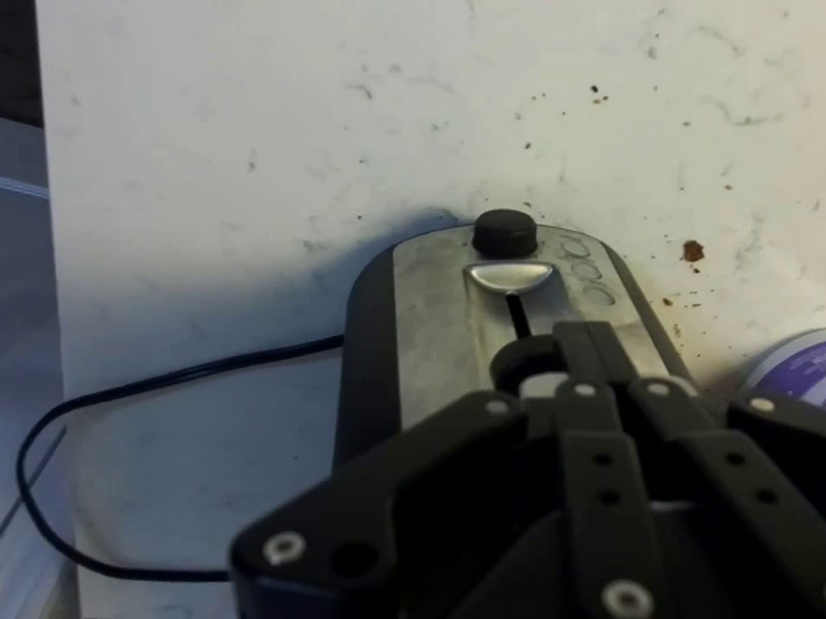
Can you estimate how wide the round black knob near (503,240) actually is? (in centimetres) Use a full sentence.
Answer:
The real width of the round black knob near (503,240) is roughly 2.9 cm.
